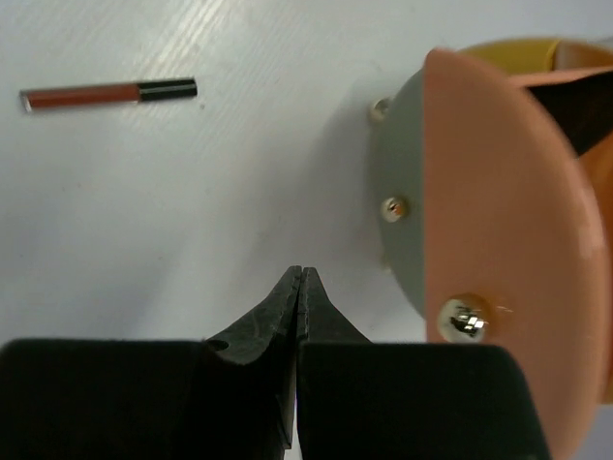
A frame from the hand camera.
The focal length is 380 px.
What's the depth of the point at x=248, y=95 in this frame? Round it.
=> 12 inches.
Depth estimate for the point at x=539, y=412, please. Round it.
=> 6 inches.
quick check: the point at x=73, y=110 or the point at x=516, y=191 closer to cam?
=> The point at x=516, y=191.
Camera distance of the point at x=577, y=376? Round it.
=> 5 inches.
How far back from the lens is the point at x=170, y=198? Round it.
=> 11 inches.
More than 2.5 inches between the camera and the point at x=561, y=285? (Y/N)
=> Y.
